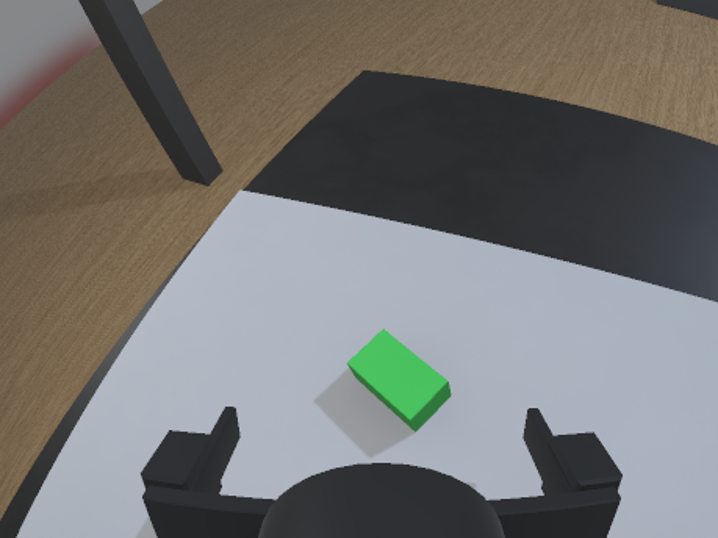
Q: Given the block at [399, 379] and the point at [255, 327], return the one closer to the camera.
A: The block at [399, 379]
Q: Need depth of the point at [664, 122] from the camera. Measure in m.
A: Approx. 1.321 m
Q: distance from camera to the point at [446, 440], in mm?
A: Approx. 180 mm
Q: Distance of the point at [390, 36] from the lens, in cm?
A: Approx. 207.7 cm
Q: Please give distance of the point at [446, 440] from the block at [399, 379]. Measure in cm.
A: Approx. 3.2 cm
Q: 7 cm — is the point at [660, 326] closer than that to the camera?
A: No
